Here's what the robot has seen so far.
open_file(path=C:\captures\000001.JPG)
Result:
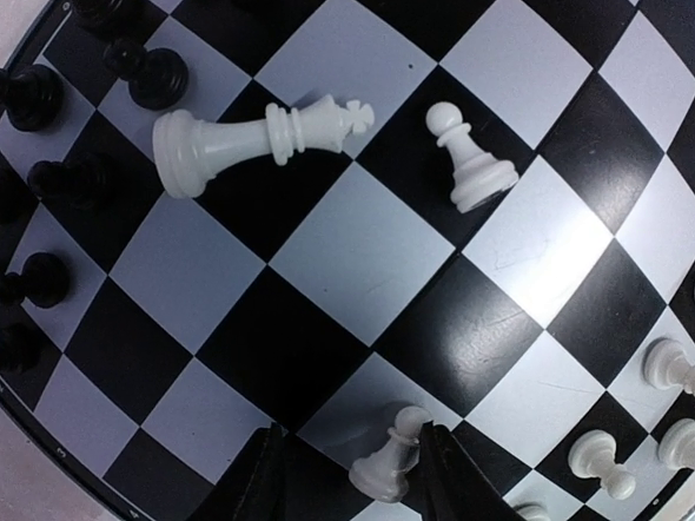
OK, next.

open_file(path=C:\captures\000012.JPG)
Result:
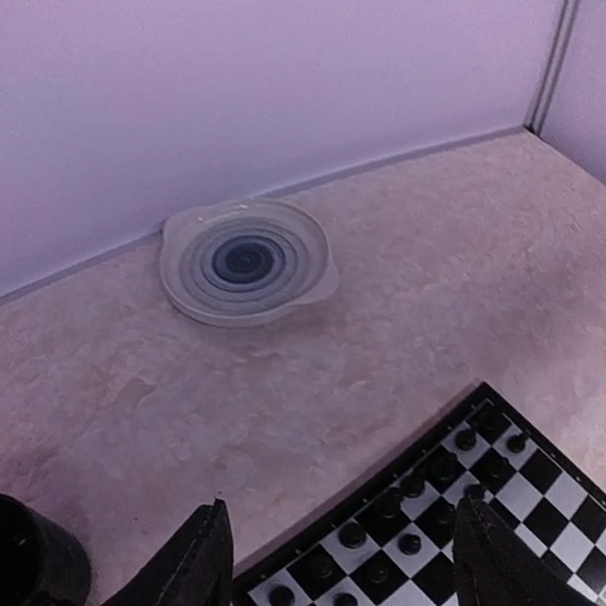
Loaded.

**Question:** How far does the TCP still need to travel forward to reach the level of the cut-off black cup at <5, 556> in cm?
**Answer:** 7 cm.

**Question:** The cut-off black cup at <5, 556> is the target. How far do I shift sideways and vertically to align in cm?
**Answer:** 26 cm left, 19 cm down.

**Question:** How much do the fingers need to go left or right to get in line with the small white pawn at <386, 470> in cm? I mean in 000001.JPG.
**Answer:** 1 cm right.

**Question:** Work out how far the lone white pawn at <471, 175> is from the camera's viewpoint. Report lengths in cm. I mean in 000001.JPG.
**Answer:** 8 cm.

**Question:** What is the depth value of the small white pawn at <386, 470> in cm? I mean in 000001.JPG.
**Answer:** 9 cm.

